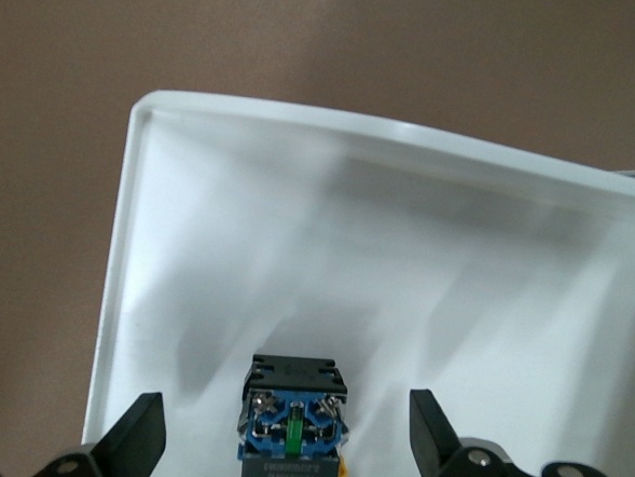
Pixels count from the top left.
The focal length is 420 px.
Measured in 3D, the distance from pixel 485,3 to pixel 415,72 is 2.7 inches.
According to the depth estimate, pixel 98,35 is 10.4 inches from the camera.
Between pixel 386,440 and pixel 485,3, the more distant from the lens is pixel 485,3.
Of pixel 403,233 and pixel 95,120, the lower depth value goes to pixel 403,233.
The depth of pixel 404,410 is 6.9 inches.
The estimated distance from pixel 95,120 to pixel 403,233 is 8.8 inches.
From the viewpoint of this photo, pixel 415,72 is 11.6 inches away.
